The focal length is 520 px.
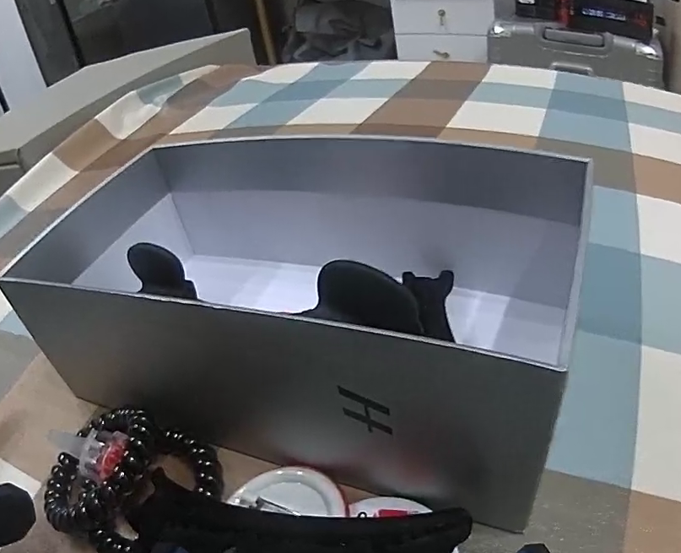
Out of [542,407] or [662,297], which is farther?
[662,297]

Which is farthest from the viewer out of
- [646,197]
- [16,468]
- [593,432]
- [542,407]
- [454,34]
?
[454,34]

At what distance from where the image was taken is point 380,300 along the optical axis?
14.7 centimetres

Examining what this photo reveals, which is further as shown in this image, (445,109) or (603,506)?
(445,109)

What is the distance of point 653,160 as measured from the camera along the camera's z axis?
0.291 metres

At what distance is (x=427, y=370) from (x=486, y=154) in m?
0.095

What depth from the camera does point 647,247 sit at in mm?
217

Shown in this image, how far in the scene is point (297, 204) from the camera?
213 millimetres

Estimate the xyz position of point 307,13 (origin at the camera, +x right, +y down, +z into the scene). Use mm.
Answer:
(-134, -1080, 1919)

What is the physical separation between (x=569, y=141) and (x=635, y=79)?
110.9cm

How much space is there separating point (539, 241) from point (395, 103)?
27.2 cm

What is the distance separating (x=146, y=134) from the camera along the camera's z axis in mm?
478

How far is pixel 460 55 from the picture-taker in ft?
5.194

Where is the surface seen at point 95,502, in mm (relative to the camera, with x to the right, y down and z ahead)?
(-72, 61, 128)

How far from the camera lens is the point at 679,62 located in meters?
1.167

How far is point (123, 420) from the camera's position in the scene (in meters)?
0.154

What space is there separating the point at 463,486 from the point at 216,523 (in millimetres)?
63

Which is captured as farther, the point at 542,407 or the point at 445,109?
the point at 445,109

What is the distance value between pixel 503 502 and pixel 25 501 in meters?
0.130

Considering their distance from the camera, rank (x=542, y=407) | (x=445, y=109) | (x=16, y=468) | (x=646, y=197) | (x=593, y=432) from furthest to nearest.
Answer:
1. (x=445, y=109)
2. (x=646, y=197)
3. (x=16, y=468)
4. (x=593, y=432)
5. (x=542, y=407)

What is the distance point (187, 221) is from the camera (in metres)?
0.244

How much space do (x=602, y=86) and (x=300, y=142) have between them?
368 mm

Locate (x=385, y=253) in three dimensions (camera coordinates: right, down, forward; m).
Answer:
(0.018, -0.009, 0.209)
